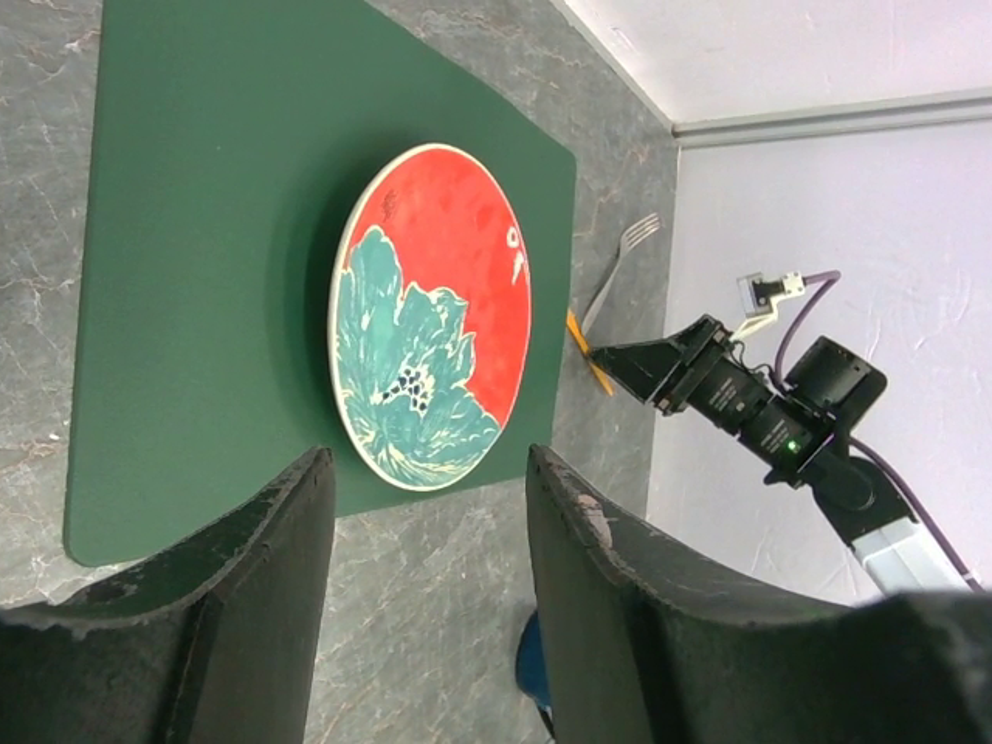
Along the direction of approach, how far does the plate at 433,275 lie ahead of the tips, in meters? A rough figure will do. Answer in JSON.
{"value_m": 0.25}
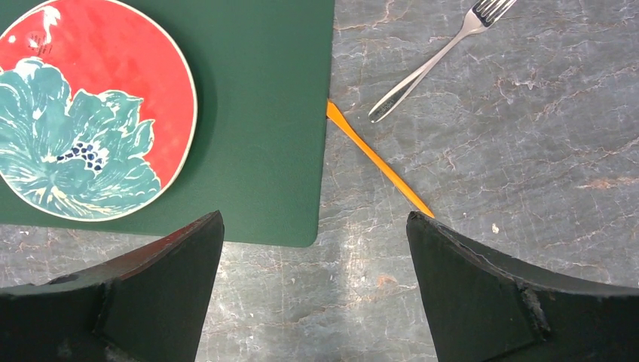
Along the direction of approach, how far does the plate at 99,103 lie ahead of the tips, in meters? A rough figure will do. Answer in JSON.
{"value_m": 0.19}
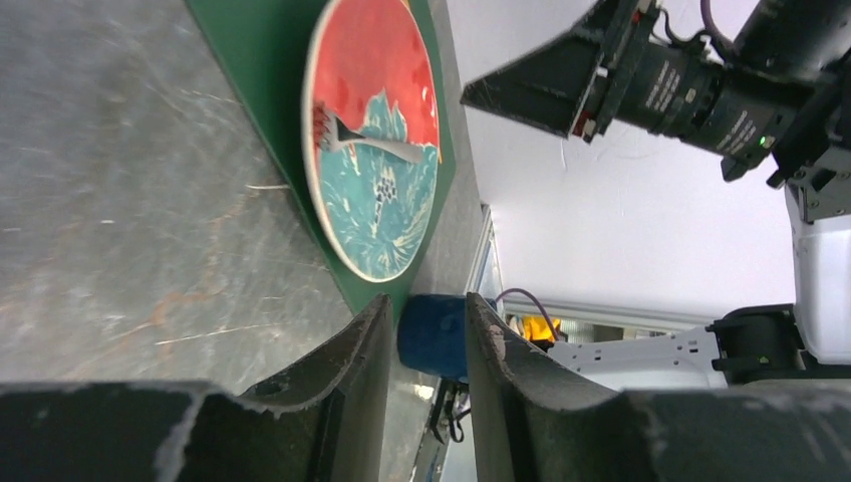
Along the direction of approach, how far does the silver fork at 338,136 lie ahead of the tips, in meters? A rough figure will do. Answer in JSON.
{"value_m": 0.15}
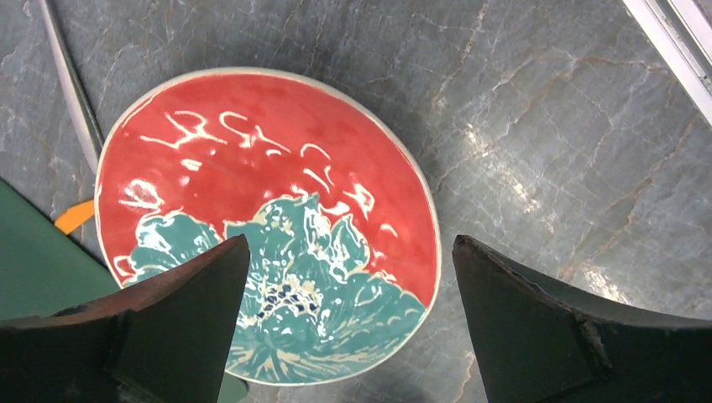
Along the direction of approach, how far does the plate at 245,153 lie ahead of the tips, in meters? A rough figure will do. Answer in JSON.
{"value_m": 0.07}
